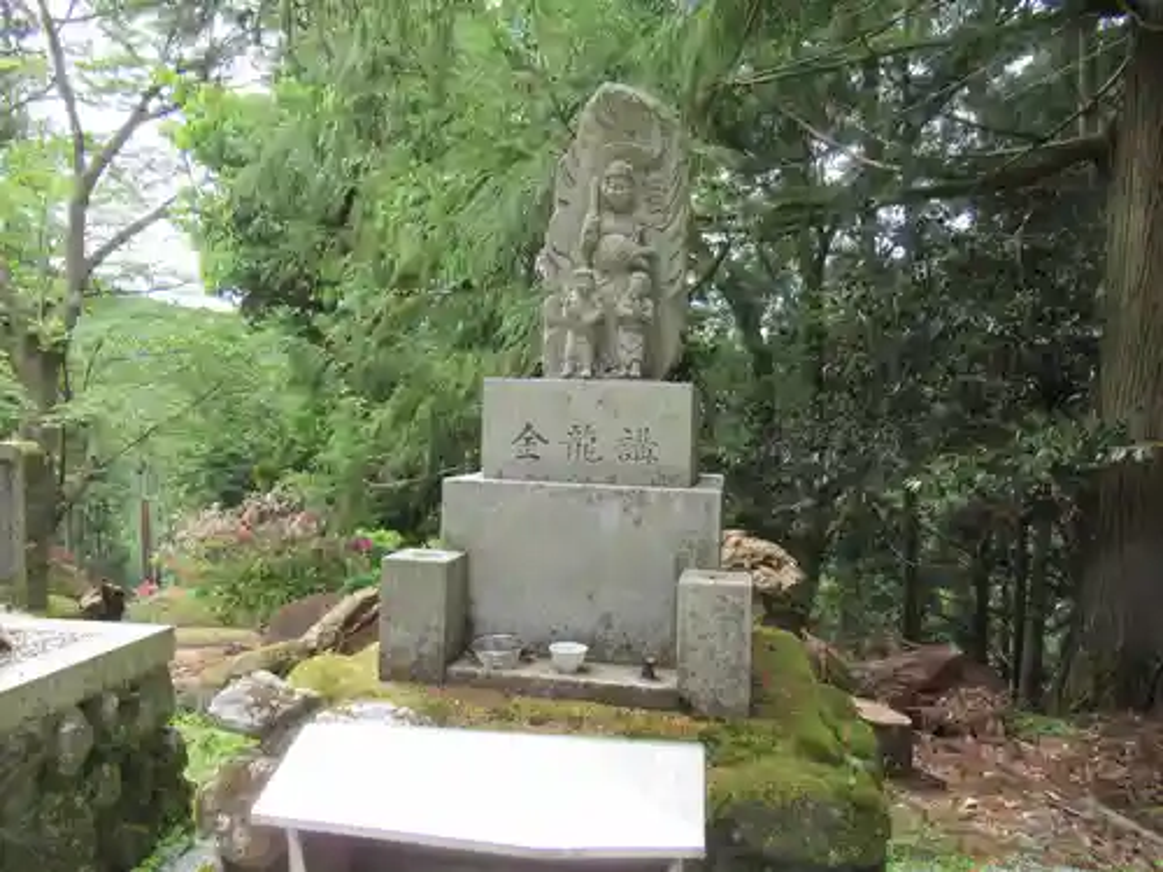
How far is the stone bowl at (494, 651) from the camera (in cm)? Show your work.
Endpoints: (471, 648), (522, 648)
True size ≈ 21.2 cm
Size in pixels = 522 - 471 = 51 px
Focal length ≈ 840 px
Distance from the camera = focal length × true size / size in pixels = 840 × 21.2 / 51 = 349.2 cm
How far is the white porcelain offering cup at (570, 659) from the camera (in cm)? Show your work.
Endpoints: (548, 649), (588, 649)
True size ≈ 16.7 cm
Size in pixels = 588 - 548 = 40 px
Distance from the camera = focal length × true size / size in pixels = 840 × 16.7 / 40 = 350.7 cm
